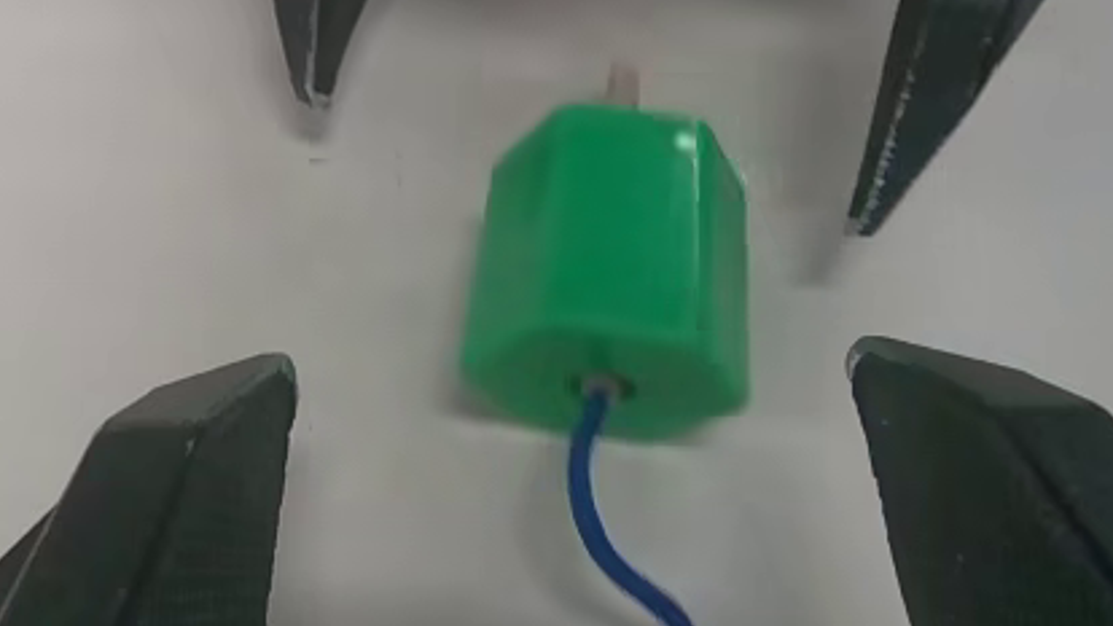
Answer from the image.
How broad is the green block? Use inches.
Just about 1.2 in.
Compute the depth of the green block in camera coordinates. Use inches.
Maybe 4.5 in.
